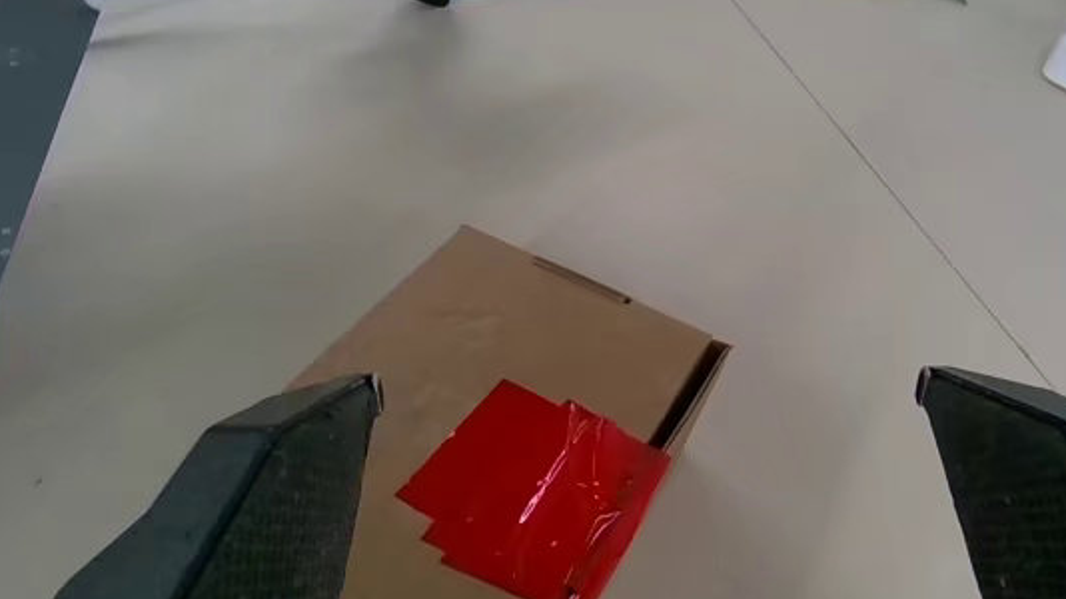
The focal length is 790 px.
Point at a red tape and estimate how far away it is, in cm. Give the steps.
Position in the image: (537, 492)
Opposite edges: (440, 448), (627, 542)
Apparent span = √((627 − 440)² + (542 − 448)²) = 209 px
Real span ≈ 5.0 cm
Depth = focal length × real span / apparent span = 790 × 5.0 / 209 = 18.9 cm
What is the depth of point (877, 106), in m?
0.466
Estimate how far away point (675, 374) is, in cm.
21.7
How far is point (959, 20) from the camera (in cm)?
56.6
